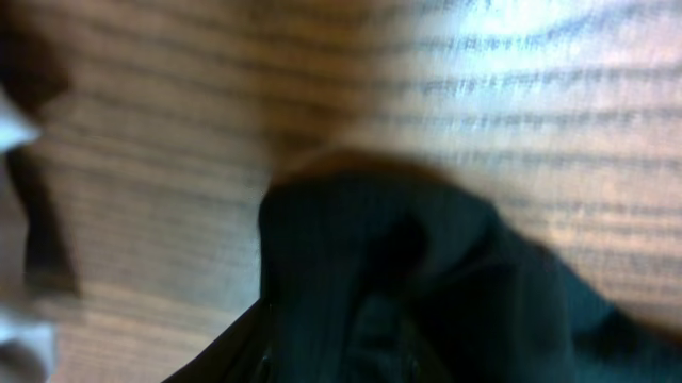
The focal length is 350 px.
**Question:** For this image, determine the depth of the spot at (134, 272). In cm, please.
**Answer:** 10.2cm

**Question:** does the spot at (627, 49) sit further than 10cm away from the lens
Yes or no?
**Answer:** No

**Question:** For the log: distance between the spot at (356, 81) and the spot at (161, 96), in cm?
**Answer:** 4.4cm

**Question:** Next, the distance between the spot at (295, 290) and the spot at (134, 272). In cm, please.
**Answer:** 4.9cm

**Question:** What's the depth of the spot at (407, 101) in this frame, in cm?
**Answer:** 7.5cm

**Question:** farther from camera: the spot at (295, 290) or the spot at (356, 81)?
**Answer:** The spot at (295, 290)

